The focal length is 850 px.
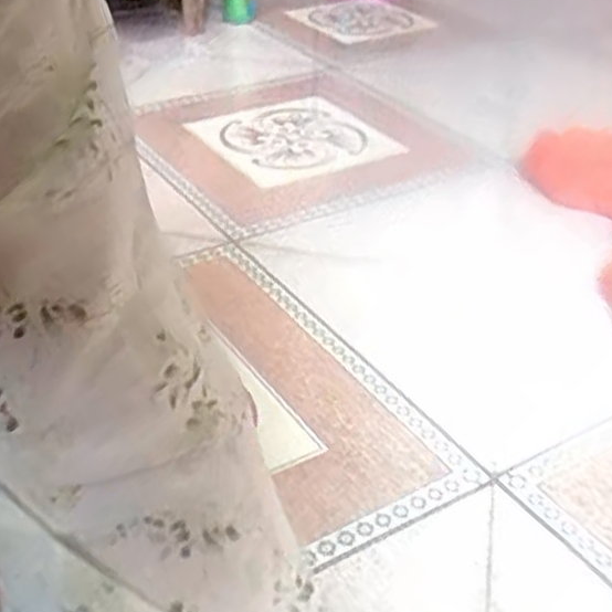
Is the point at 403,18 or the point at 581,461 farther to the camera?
the point at 403,18

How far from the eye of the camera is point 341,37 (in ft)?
5.343

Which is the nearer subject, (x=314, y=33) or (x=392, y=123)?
(x=392, y=123)

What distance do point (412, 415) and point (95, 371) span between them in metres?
0.512

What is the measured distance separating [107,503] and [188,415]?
0.035 meters

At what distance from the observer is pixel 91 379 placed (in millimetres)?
232

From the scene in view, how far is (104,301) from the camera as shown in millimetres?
224

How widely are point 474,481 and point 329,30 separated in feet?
3.968

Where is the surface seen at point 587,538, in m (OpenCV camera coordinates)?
(0.203, 0.168, 0.620)

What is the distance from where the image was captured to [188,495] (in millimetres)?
256

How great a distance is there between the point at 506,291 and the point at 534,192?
12.6 cm

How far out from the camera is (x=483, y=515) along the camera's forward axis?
0.637 metres

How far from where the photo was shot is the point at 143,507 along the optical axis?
255 millimetres

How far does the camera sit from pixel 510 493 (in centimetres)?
65.1

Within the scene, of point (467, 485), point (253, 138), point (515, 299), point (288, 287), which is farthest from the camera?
point (253, 138)

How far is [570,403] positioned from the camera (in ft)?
2.976

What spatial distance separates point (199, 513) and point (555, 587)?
1.339ft

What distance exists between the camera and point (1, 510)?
0.244 metres

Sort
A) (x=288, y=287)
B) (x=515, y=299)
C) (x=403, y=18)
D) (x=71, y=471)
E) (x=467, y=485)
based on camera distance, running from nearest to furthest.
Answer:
1. (x=71, y=471)
2. (x=467, y=485)
3. (x=288, y=287)
4. (x=515, y=299)
5. (x=403, y=18)

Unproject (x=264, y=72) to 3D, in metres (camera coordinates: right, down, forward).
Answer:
(-0.069, -0.391, 1.411)

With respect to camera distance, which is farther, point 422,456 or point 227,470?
point 422,456

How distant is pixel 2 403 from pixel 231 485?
0.075 metres

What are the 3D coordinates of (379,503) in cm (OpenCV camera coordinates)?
(5.6, 15.0, 65.0)
